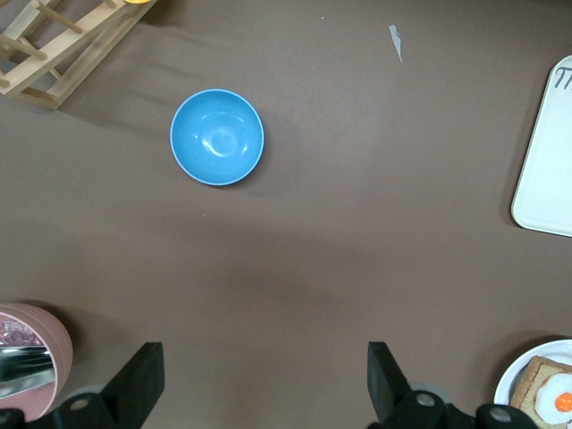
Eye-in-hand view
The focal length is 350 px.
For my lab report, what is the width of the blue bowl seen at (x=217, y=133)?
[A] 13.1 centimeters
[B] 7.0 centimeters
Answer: [A]
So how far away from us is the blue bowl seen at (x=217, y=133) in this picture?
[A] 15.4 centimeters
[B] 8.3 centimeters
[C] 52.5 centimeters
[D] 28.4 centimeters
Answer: [C]
